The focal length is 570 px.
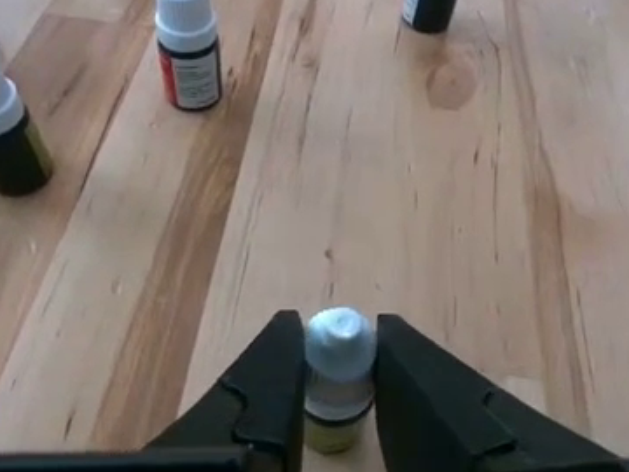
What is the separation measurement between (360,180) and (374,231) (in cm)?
1.9

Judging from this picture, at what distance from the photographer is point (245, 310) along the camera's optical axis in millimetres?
152

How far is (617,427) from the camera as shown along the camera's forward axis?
142 mm

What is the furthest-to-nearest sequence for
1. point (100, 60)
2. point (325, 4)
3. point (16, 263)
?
point (325, 4) > point (100, 60) > point (16, 263)

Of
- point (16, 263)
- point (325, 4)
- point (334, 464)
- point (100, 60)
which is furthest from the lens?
point (325, 4)

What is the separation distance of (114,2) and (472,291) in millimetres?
173

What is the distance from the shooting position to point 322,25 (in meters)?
0.220

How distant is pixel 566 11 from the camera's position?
0.236 meters

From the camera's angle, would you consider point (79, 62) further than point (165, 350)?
Yes

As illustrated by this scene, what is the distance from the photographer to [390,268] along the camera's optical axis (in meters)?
0.162

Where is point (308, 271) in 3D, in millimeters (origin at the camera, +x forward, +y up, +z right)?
(160, -10, -2)

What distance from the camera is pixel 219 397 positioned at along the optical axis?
7.1cm

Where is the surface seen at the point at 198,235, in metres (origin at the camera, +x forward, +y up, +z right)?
(0.163, 0.000, -0.034)

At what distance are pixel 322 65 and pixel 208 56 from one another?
0.049 metres

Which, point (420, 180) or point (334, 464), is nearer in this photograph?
point (334, 464)

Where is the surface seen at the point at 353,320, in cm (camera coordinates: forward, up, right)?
(9.9, -1.5, 0.7)

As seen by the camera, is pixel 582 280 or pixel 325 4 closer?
pixel 582 280

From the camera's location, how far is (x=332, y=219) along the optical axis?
170 millimetres

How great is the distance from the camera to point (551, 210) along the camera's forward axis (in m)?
0.178

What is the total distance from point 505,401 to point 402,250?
0.313 feet

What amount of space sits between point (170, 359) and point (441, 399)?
0.089 metres

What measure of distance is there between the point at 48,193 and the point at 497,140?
0.145 m

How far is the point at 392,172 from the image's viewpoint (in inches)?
7.16
